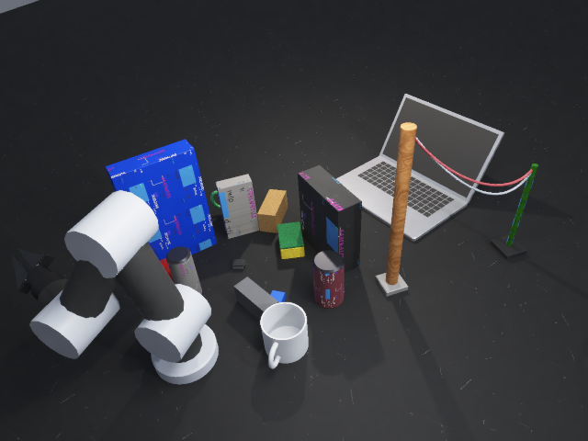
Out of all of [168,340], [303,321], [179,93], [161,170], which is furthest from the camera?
[179,93]

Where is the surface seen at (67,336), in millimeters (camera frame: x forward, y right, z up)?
(738, -369, -189)

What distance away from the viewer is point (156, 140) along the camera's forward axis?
162.5cm

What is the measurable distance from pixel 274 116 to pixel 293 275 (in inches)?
32.14

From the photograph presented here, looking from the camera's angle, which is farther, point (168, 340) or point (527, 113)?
point (527, 113)

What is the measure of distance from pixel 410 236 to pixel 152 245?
2.078 ft

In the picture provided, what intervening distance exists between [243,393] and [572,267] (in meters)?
0.791

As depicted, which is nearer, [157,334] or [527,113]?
[157,334]

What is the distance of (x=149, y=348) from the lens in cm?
84.6

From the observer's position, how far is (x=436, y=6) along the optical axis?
259.3cm

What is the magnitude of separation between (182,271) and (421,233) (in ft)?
1.944

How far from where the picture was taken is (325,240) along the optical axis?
1056mm

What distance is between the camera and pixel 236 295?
1.018m

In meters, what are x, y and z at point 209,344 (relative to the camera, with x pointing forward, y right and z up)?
(0.908, -0.168, -0.247)

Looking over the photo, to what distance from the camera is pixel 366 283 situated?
1048mm

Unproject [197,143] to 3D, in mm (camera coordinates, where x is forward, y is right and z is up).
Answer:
(1586, -339, 268)

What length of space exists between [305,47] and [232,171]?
3.572ft

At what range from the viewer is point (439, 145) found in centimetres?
128.3

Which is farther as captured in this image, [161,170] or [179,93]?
[179,93]

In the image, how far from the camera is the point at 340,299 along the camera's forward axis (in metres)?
0.989

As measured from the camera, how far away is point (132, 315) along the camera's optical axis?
1021 millimetres

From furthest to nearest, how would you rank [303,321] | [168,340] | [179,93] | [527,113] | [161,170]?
[179,93], [527,113], [161,170], [303,321], [168,340]

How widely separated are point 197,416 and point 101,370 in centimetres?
23.6
